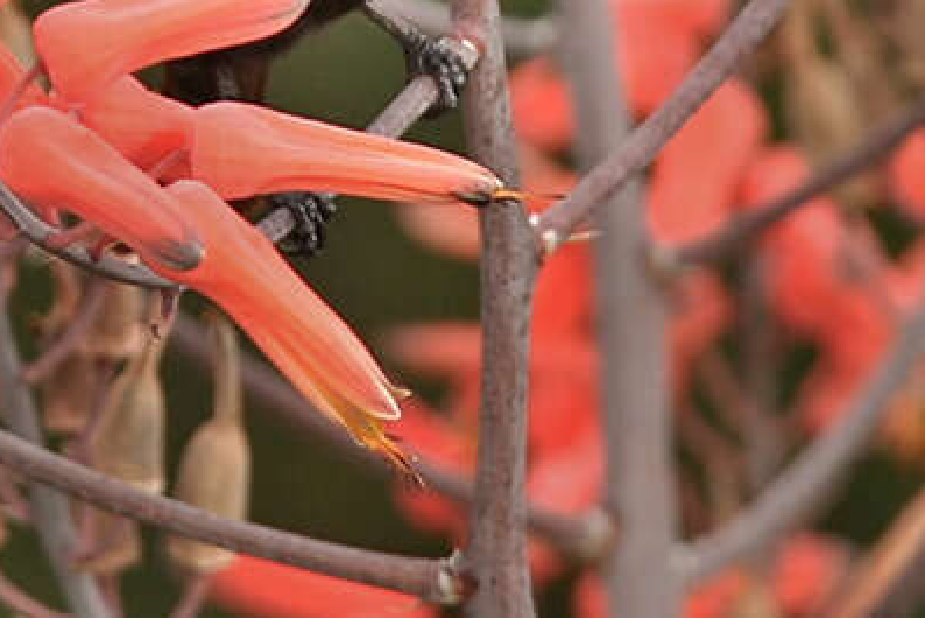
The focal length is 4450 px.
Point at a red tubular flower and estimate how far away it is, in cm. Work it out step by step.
Position in the image: (322, 159)
Edge pixels: (192, 141), (499, 185)
Apparent size = √((499 - 192)² + (185 - 141)²) = 310 px
Actual size ≈ 2.8 cm
Depth = focal length × actual size / apparent size = 4450 × 2.8 / 310 = 40.2 cm
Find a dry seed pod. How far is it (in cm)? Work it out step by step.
Position in the image: (215, 460)
Edge pixels: (199, 574), (231, 325)
Apparent size = √((231 - 199)² + (574 - 325)²) = 251 px
Actual size ≈ 2.8 cm
Depth = focal length × actual size / apparent size = 4450 × 2.8 / 251 = 49.6 cm
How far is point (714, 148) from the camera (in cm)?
62.1
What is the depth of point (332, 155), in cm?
40.5
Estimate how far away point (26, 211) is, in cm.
40.6
